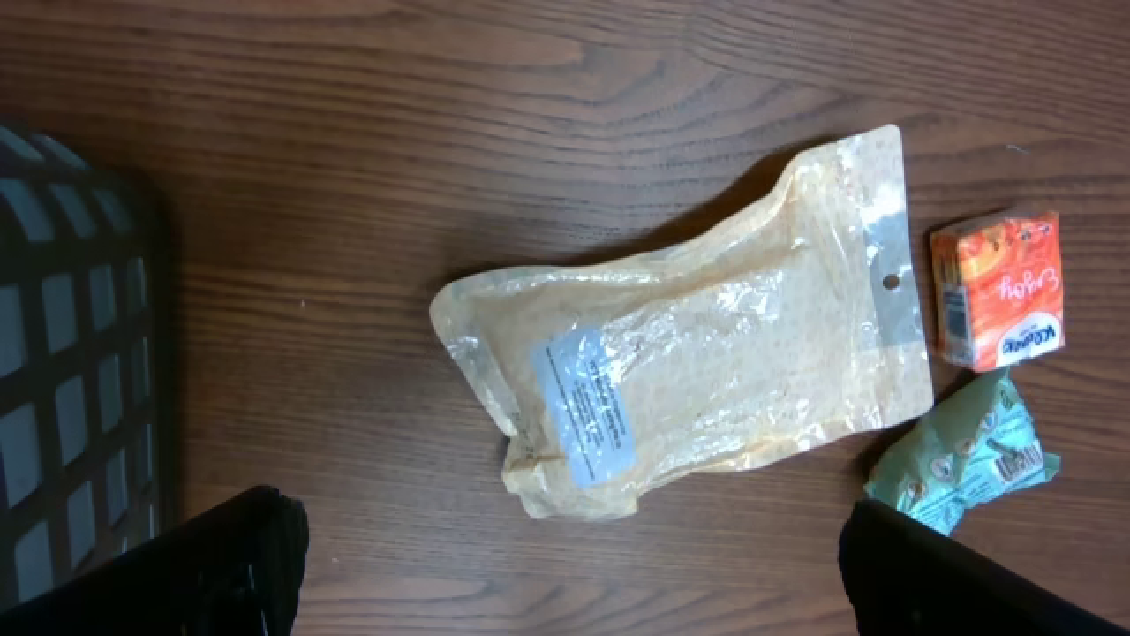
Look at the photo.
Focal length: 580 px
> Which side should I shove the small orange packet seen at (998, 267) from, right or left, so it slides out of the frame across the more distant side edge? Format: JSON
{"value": "right"}
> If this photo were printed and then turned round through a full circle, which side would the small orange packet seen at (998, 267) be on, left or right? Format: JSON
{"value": "right"}
